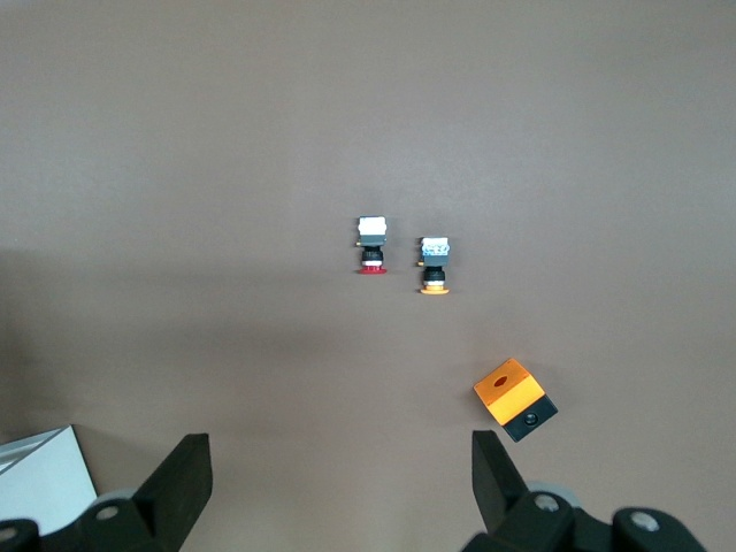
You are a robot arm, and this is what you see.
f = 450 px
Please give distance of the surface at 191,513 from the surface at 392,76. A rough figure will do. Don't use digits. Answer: Fifty-seven centimetres.
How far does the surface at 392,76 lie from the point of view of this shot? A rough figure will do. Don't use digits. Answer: Fifty-eight centimetres.
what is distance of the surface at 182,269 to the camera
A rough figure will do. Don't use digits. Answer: Sixty-two centimetres.
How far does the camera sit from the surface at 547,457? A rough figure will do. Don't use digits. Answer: Sixty-six centimetres.
